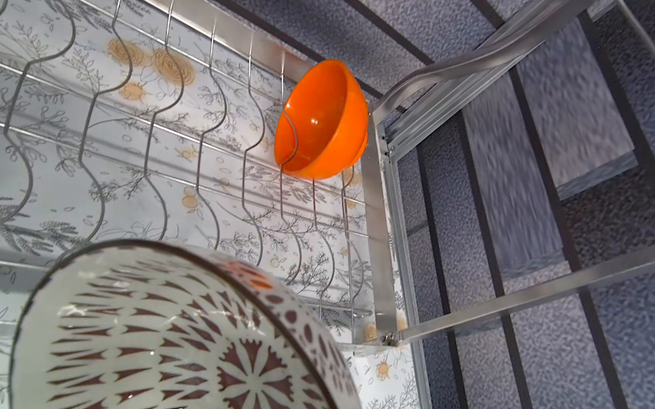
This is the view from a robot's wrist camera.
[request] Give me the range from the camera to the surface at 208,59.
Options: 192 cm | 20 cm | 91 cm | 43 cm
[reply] 43 cm
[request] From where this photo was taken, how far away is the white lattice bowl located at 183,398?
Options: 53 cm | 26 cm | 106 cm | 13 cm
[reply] 13 cm
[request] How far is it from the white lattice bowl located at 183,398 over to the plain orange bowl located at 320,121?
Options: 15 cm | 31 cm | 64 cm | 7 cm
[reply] 31 cm
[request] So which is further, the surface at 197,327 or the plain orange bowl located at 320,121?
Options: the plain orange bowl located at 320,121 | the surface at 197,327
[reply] the plain orange bowl located at 320,121
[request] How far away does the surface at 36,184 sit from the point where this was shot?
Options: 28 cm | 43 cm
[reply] 28 cm
